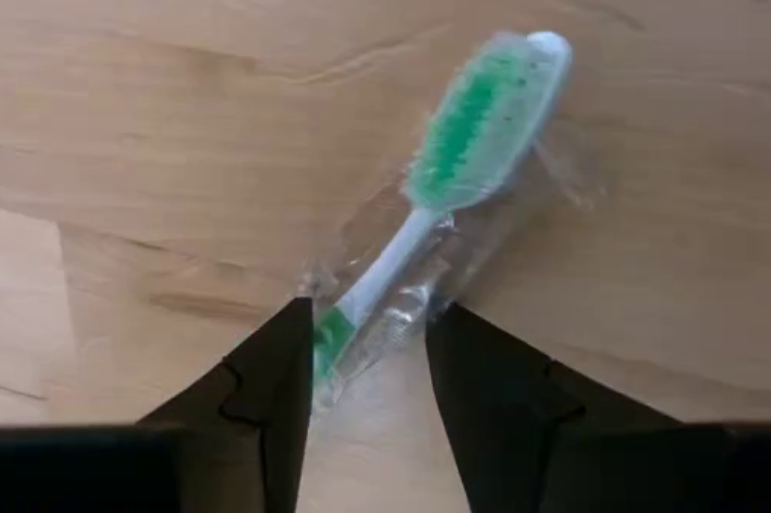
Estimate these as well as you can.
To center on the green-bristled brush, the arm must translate right.
